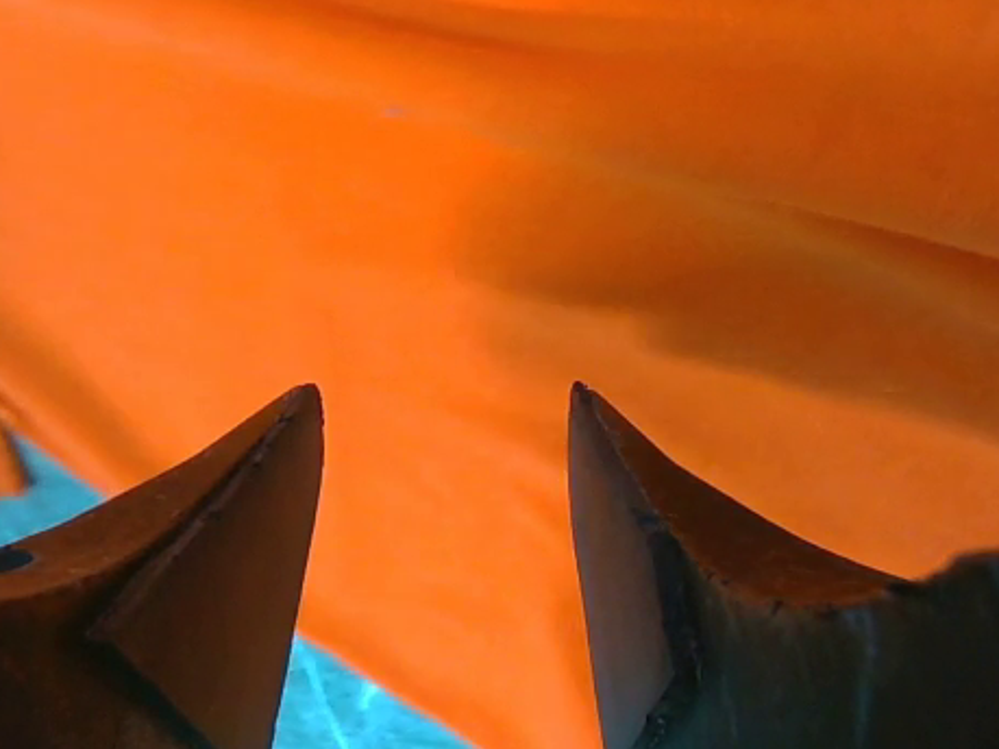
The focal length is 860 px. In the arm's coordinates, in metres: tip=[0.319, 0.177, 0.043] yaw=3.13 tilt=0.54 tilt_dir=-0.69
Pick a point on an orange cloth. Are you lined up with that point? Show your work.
Orange cloth: pixel (719, 103)
Spot straight below the gripper: (513, 317)
Error right in the image ≈ 0.034 m
Error up in the image ≈ 0.049 m
Image right, in the arm's axes = (cos(yaw), sin(yaw)) = (cos(3.13), sin(3.13)) = (-1.000, 0.012)
Image up, in the arm's axes = (-sin(yaw), cos(yaw)) = (-0.012, -1.000)
Move = error right × image right + error up × image up = 0.034 × (-1.000, 0.012) + 0.049 × (-0.012, -1.000) = (-0.035, -0.049) m
Target = tip + move = (0.319, 0.177) + (-0.035, -0.049) = (0.284, 0.128) m
Distance to move = √((-0.035)² + (-0.049)²) = 0.060 m
Lined up (within 0.02 m)? 0.060 ≥ 0.02, so no
